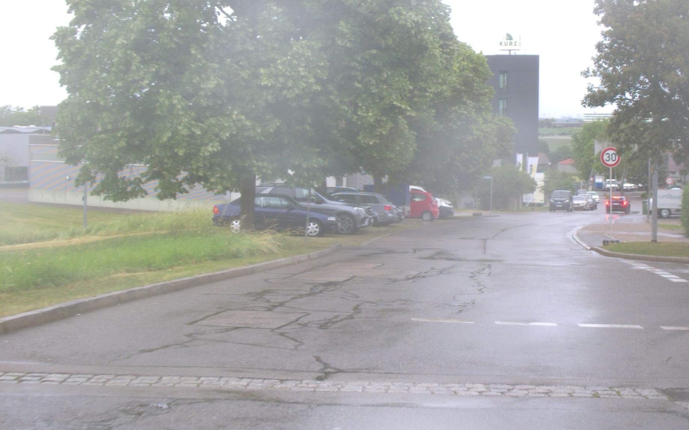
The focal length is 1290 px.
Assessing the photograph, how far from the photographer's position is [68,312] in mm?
14208

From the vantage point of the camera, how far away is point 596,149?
127 ft

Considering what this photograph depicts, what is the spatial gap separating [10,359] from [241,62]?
18.9 m

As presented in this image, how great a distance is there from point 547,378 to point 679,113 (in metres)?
21.3

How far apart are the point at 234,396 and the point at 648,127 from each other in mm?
26776

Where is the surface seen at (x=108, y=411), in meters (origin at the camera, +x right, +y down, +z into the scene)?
(-1.60, 1.33, 8.74)

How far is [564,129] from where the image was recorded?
3883cm

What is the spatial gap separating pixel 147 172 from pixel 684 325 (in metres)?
17.1

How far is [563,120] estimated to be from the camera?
3895 cm

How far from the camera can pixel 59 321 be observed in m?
13.9

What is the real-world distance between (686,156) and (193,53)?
1246cm

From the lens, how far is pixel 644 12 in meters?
31.9

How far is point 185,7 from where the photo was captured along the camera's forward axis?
30235 mm

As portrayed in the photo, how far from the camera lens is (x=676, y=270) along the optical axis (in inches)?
1001

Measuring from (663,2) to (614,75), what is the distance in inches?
93.1

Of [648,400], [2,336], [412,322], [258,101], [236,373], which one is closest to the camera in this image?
[648,400]

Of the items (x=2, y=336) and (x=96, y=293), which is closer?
(x=2, y=336)

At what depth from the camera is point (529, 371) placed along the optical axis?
11306 mm

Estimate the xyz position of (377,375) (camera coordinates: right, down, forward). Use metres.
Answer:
(0.28, 1.35, 10.88)

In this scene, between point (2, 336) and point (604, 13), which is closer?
point (2, 336)

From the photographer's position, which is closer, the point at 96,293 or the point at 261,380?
the point at 261,380

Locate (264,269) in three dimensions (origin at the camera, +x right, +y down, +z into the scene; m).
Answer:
(-1.33, 0.90, 21.59)

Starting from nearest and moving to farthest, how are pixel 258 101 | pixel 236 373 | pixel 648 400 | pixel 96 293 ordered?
pixel 648 400 < pixel 236 373 < pixel 96 293 < pixel 258 101
